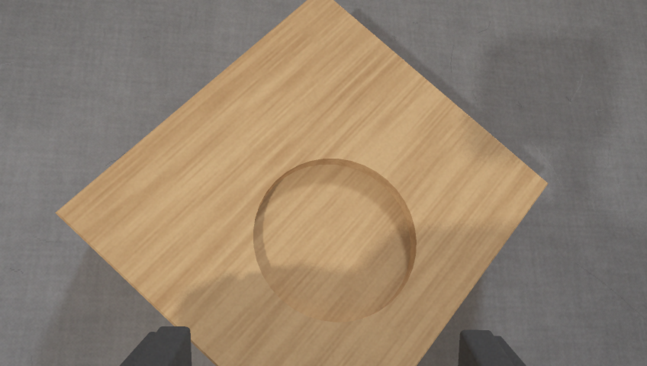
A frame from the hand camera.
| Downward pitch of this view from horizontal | 69 degrees |
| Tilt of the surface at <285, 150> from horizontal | 0 degrees |
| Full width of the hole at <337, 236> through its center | 5 centimetres |
